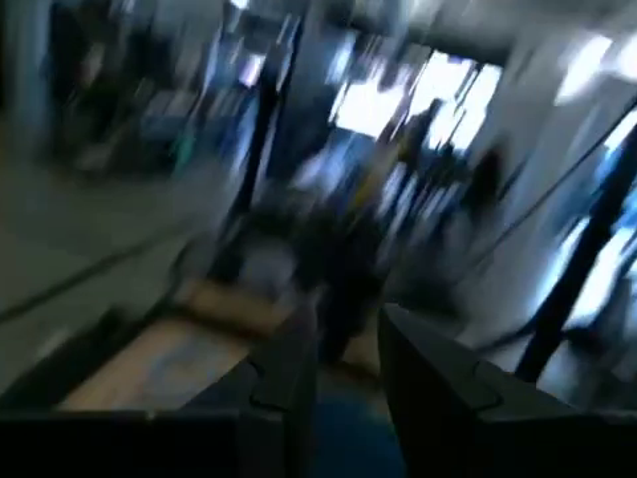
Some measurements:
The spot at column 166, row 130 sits 4.250 m from the camera.
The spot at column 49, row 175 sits 3.992 m from the camera.
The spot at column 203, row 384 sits 0.745 m from the camera.
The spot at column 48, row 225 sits 3.053 m from the camera.
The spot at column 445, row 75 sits 2.712 m from the camera.
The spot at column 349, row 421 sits 0.753 m from the camera.
